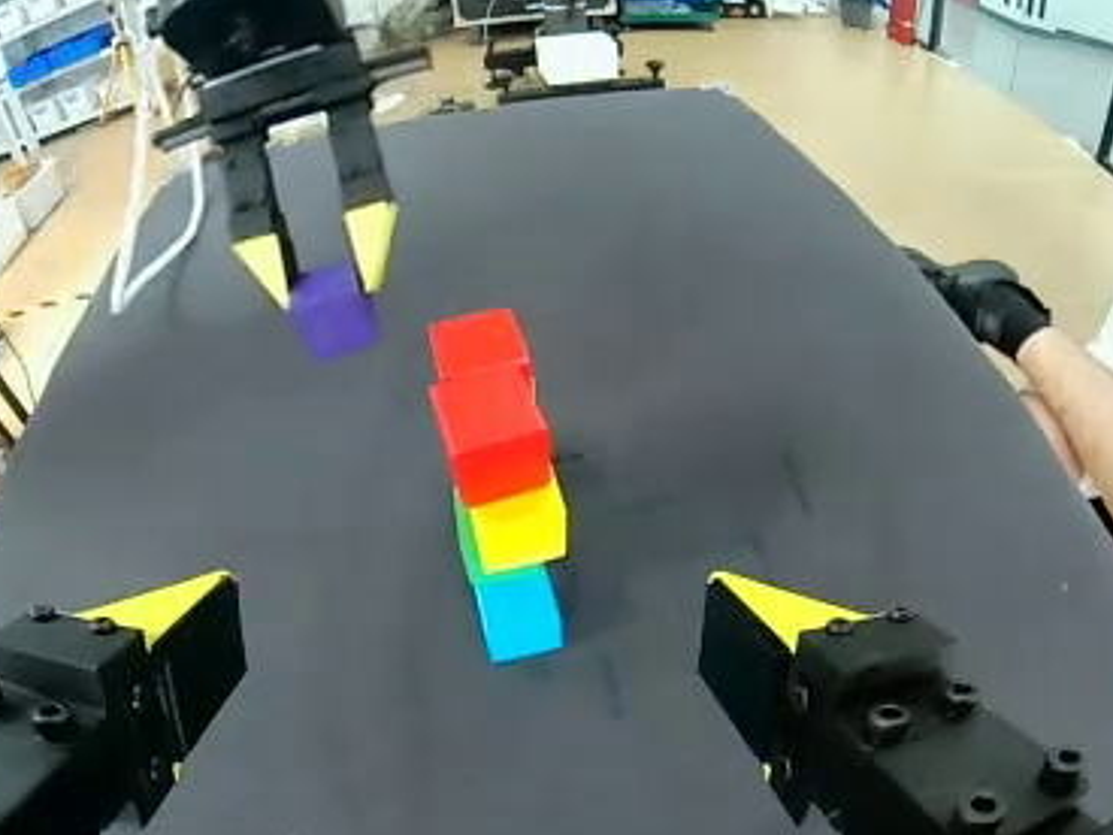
Operator: In the horizontal range covered by the purple cube seen at x=331, y=307 and the yellow cube seen at x=518, y=530, is the yellow cube seen at x=518, y=530 at the left or right end?
Robot: right
Operator: When the purple cube seen at x=331, y=307 is pulled away from the yellow cube seen at x=518, y=530, which side of the purple cube seen at x=331, y=307 goes first, left or right?
Robot: left
